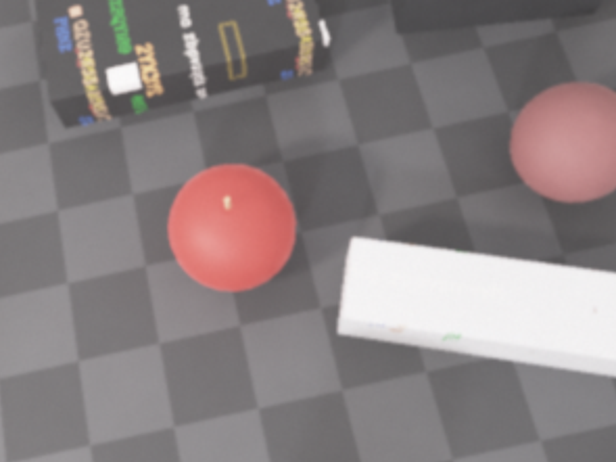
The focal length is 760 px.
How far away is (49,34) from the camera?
17.88 inches

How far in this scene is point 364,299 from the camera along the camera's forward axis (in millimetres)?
403

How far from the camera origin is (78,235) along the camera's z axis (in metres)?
0.450

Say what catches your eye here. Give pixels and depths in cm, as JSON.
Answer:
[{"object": "ball", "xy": [575, 143], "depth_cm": 41.3}, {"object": "box", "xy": [546, 314], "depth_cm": 40.4}]

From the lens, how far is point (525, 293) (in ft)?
1.336

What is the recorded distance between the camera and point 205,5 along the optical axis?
46.4 centimetres

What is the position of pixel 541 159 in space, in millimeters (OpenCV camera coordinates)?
(123, -38, 423)

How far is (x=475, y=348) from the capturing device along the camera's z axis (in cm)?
42.1

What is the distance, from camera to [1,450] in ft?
1.334

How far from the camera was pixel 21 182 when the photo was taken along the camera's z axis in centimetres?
46.0
